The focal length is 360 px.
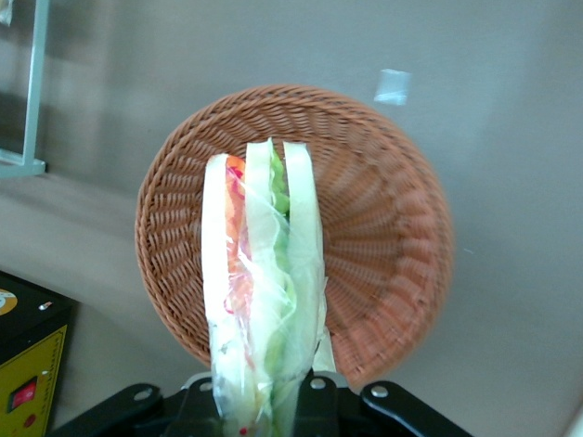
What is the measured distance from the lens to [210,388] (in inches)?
4.28

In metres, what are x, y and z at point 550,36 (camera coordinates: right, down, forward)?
(0.226, -0.159, 0.311)

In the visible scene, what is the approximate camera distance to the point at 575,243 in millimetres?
339

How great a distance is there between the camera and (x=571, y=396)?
1.206ft

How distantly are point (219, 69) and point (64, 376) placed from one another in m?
0.434

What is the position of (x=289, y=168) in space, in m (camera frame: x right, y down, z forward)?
(-0.001, -0.021, 0.151)

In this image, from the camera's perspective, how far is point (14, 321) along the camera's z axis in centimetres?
37.7

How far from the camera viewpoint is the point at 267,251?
12.6cm

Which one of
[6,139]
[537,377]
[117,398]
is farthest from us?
[6,139]

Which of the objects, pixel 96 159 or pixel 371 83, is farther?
pixel 96 159

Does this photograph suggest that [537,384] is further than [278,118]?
Yes

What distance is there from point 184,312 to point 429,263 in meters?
0.247

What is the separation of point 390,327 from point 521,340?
14.5 centimetres

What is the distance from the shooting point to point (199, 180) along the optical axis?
371mm

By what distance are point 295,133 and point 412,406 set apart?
0.948 ft

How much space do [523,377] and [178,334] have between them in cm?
36.2

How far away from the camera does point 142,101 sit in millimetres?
381

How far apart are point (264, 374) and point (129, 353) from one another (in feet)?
1.328

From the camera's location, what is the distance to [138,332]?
43.8cm

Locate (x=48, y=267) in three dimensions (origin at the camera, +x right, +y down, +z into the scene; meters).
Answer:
(-0.297, 0.060, 0.440)

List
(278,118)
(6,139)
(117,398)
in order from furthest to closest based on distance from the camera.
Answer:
1. (6,139)
2. (278,118)
3. (117,398)

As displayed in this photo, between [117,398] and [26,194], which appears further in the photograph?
[26,194]

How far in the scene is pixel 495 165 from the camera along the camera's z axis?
338 millimetres
